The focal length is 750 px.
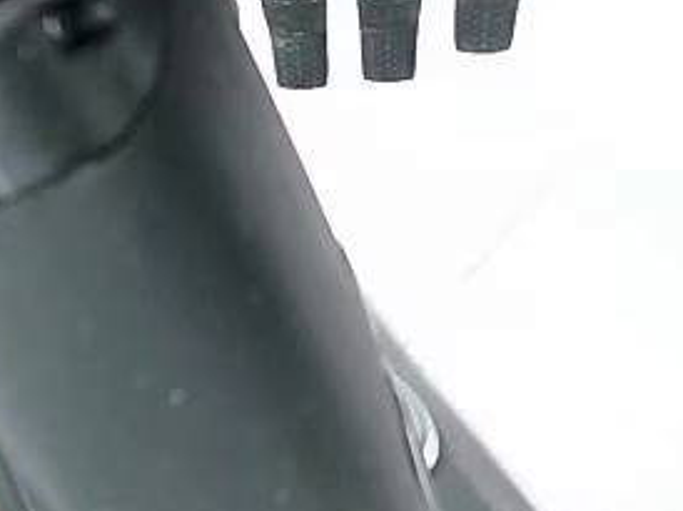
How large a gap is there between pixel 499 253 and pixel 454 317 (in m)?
0.078

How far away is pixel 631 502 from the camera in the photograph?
2.077 ft

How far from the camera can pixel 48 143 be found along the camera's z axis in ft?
0.177

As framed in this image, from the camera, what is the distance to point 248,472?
8.0 centimetres

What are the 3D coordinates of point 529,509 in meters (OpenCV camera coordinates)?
(0.158, 0.213, 0.685)

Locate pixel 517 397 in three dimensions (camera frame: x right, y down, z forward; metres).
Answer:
(0.150, 0.121, 0.684)

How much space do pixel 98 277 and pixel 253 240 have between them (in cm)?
1.5

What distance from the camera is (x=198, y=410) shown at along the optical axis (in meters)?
0.073

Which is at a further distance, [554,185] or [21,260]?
[554,185]

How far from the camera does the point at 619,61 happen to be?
61.1cm

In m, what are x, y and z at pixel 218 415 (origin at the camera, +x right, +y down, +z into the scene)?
(-0.012, 0.015, 0.074)

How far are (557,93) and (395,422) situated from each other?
59.3 cm

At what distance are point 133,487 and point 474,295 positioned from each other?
2.112 ft

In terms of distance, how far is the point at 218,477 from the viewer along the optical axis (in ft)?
0.256

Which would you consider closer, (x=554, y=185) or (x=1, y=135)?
(x=1, y=135)

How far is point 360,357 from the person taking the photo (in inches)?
3.56

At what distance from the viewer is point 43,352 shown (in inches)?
2.47

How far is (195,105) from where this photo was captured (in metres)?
0.061

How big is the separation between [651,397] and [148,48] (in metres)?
0.629

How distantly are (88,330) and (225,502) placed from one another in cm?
2.7
